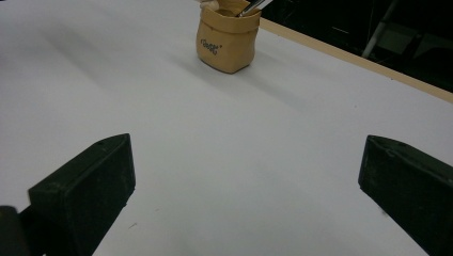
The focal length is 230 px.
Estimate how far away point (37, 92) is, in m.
0.262
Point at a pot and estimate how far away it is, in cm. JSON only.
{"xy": [228, 37], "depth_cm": 28.5}
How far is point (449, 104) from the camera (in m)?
0.312
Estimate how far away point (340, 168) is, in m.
0.218
